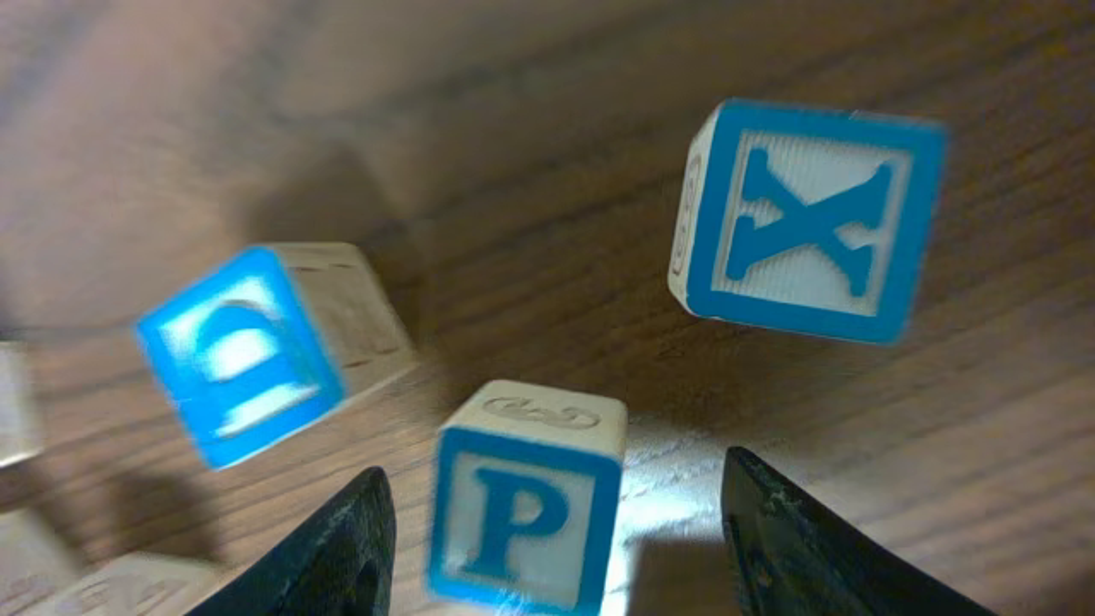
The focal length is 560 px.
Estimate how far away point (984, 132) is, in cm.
9.9
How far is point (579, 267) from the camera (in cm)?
11.3
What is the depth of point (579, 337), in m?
0.12
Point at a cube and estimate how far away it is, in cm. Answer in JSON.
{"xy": [531, 447], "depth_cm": 8.7}
